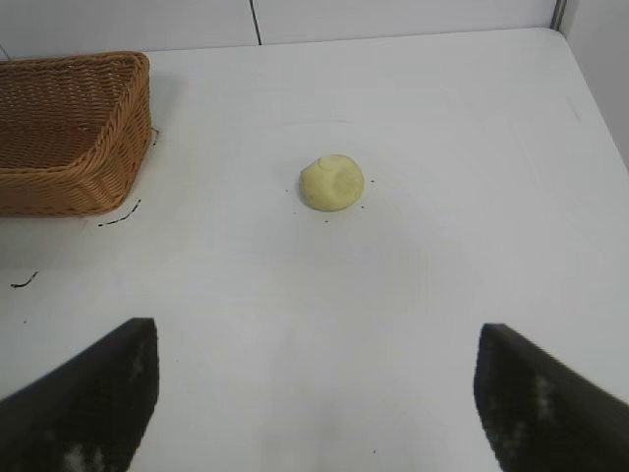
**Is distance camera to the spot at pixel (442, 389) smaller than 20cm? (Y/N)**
N

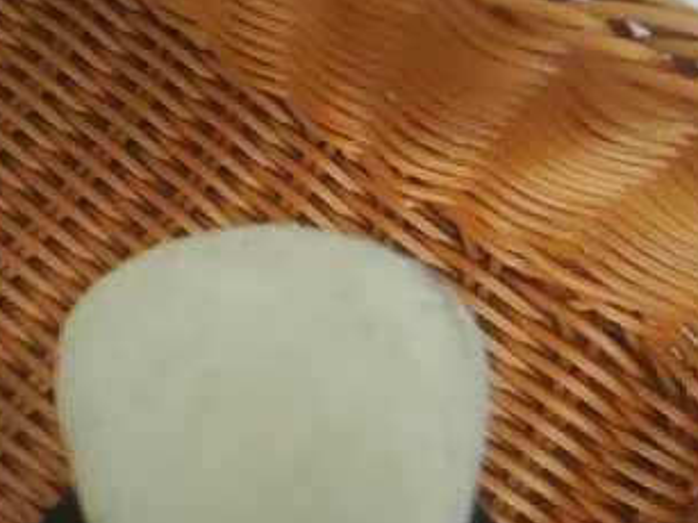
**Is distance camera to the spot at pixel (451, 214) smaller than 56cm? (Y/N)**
Y

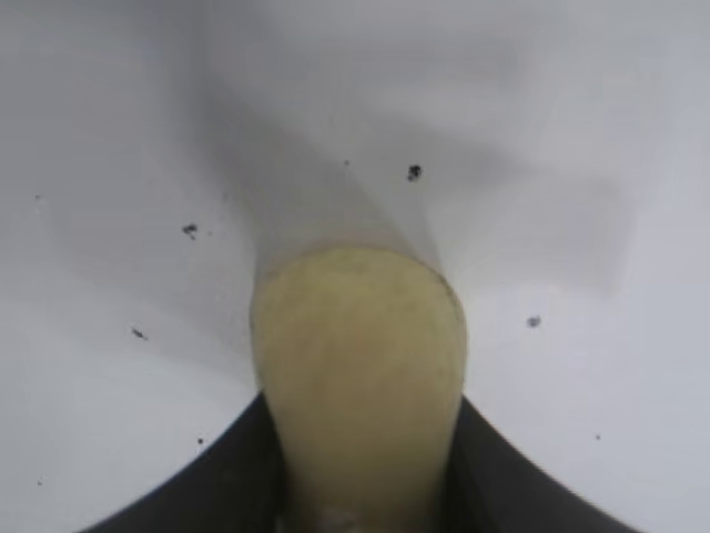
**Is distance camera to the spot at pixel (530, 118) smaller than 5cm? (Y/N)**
N

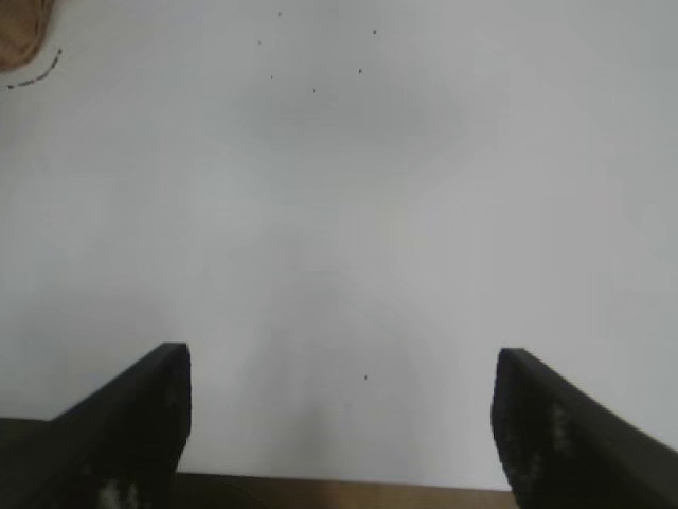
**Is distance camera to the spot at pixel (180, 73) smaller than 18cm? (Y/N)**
N

